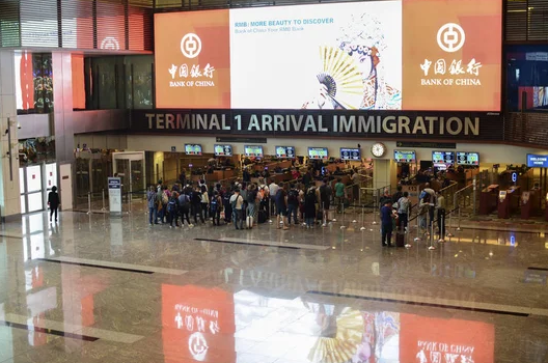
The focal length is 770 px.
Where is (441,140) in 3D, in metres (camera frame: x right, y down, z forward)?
(5.71, -1.40, 26.26)

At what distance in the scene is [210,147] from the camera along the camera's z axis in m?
30.0

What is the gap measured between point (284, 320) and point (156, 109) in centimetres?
1862

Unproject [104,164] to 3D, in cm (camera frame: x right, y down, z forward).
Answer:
(-701, -71, 3177)

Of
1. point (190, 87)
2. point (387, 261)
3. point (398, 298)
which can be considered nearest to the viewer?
point (398, 298)

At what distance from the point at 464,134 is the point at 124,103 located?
13801 mm

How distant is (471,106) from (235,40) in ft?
29.4

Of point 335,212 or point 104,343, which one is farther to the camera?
point 335,212

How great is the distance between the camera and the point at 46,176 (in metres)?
27.8

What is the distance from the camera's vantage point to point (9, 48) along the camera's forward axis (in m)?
24.1

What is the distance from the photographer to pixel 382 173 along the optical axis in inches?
1088

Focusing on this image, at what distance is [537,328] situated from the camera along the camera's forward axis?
1295 centimetres

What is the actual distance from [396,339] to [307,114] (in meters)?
16.3

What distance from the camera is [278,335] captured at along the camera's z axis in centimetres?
1281

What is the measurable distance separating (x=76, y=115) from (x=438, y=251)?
15.4 m

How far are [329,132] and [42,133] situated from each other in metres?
10.3

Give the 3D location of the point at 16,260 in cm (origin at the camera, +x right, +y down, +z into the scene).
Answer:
(-640, 197, 1907)

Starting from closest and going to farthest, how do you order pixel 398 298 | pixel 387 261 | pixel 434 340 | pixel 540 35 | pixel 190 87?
pixel 434 340, pixel 398 298, pixel 387 261, pixel 540 35, pixel 190 87

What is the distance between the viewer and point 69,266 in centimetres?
1833

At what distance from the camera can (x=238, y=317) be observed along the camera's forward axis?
1380cm

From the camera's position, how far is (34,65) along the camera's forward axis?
1079 inches

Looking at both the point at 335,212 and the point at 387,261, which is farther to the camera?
the point at 335,212

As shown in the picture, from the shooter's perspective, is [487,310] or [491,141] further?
[491,141]
